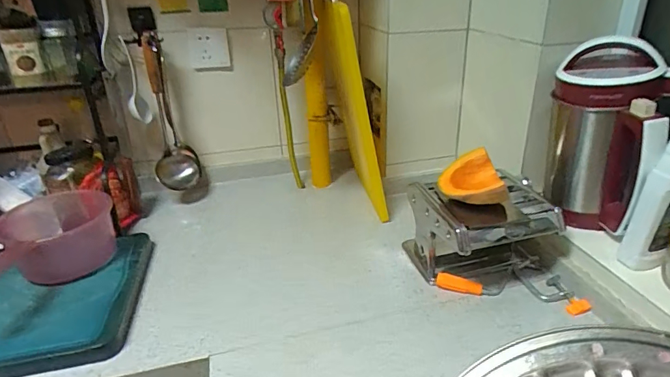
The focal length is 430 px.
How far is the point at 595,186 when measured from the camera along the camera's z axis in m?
0.742

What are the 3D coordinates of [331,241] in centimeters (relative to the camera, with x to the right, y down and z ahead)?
(-0.6, 11.1, 91.7)

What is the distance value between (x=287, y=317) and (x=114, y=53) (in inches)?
31.25

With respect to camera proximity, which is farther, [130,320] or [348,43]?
[348,43]

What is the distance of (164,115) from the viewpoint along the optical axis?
3.639ft

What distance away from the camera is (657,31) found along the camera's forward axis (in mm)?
714

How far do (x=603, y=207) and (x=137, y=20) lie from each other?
1.085 metres

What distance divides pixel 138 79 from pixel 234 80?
0.748 feet

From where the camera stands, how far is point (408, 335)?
0.666 meters

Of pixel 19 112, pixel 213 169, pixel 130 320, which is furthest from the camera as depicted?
pixel 213 169

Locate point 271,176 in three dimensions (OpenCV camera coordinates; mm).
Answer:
(-174, -33, 1218)

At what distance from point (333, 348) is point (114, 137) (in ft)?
2.601

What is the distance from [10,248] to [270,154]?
616mm

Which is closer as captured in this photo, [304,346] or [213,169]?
[304,346]

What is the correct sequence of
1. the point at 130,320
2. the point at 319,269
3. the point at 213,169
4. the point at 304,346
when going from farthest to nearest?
the point at 213,169
the point at 319,269
the point at 130,320
the point at 304,346

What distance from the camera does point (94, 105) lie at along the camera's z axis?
998 millimetres

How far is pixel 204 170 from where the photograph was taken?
1224mm

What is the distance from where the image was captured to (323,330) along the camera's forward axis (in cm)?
68.1

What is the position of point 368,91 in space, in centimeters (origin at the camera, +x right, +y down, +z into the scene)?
(9.4, -27.3, 121.5)

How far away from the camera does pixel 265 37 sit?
3.618ft

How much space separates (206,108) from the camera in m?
1.275

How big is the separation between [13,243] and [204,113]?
633 millimetres

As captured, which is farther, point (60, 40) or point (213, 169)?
point (213, 169)
